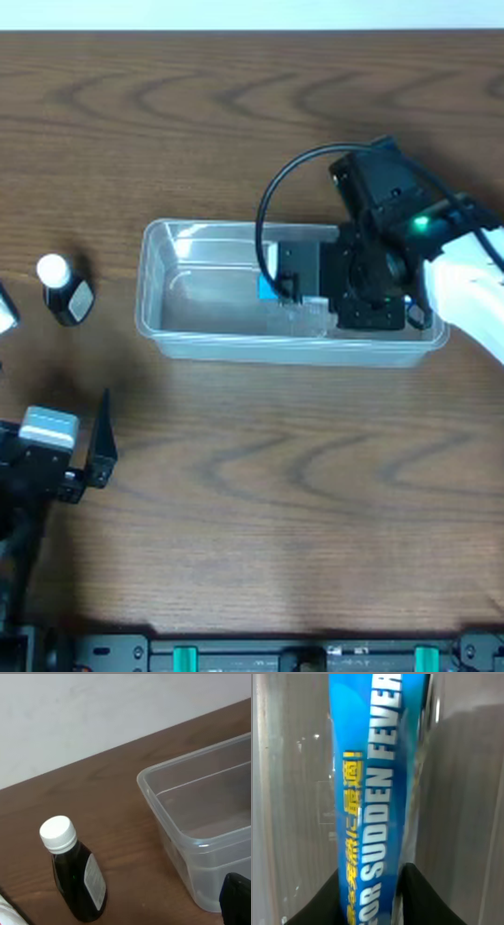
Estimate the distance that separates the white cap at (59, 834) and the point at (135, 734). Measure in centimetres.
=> As the crow flies, the white cap at (59, 834) to the point at (135, 734) is 43 centimetres.
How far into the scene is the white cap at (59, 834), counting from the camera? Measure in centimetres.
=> The white cap at (59, 834) appears at a camera distance of 23 centimetres.
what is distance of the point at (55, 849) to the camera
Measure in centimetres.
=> The distance between the lens and the point at (55, 849) is 23 centimetres.
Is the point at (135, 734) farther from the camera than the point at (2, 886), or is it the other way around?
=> Of the point at (135, 734) and the point at (2, 886), the one sitting further away is the point at (135, 734).
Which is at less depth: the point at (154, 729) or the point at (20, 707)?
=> In the comparison between the point at (154, 729) and the point at (20, 707), the closer to the camera is the point at (20, 707).
